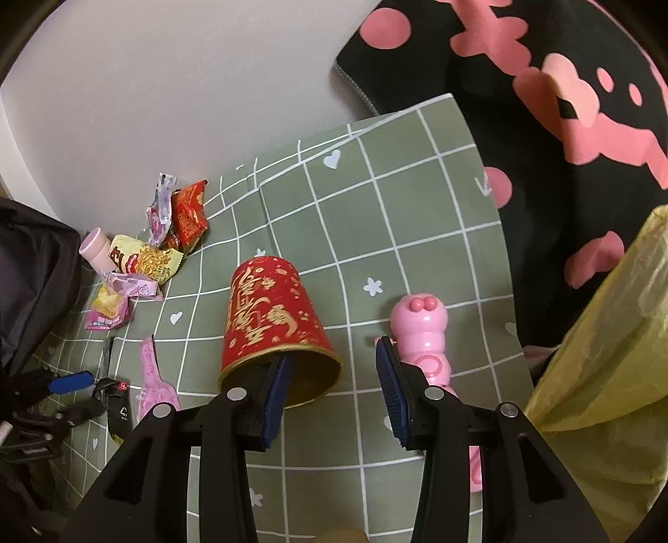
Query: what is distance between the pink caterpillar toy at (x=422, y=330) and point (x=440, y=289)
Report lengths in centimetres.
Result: Around 3.7 centimeters.
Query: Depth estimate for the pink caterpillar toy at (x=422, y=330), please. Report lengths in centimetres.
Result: I'd say 14.6 centimeters.
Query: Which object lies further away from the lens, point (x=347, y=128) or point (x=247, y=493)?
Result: Point (x=347, y=128) is the more distant one.
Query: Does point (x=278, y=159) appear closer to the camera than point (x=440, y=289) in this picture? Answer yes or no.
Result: No
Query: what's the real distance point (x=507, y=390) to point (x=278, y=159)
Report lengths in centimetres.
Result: Estimated: 26.3 centimeters.
